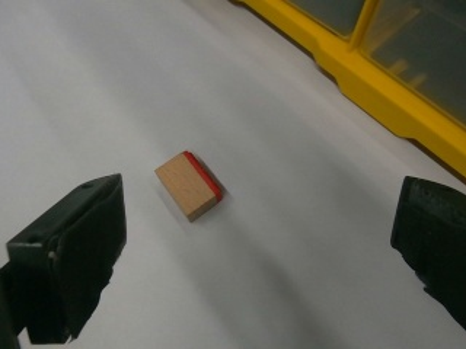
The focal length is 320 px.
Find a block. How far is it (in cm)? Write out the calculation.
Location: (188, 185)
Edge pixels: (172, 159), (209, 209)
Span in the image = sqrt((209 - 172)^2 + (209 - 159)^2) = 62 px
Real span ≈ 3.7 cm
Distance from the camera = focal length * real span / span in the image = 320 * 3.7 / 62 = 19.1 cm
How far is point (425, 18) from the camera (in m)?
0.158
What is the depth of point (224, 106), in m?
0.223
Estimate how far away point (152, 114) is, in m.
0.223
